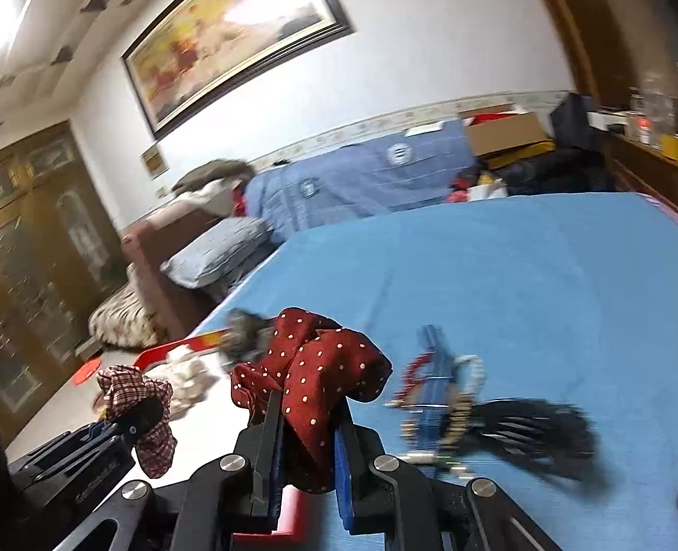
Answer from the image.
Of the two, pixel <252, 476> and pixel <179, 304>, the farther is pixel <179, 304>.
Along the camera's viewing axis, pixel <48, 254> is 232 centimetres out.
From the look of it, pixel <293, 226> is 190 centimetres from the camera.
In this image, the depth of pixel <244, 135> is roughly 210 centimetres.
